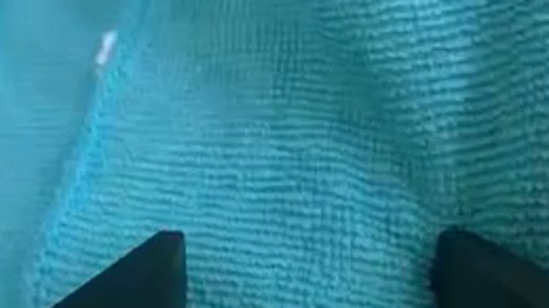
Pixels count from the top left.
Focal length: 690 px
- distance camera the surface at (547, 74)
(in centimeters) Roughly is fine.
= 10
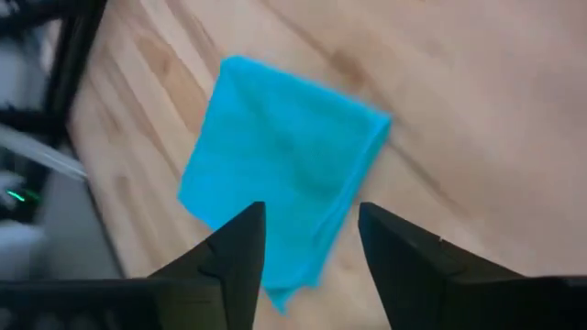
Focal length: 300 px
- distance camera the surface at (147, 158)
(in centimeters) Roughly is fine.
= 35
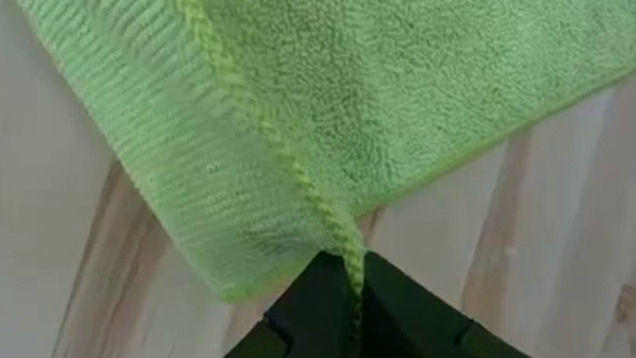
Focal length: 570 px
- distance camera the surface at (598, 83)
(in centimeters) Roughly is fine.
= 22
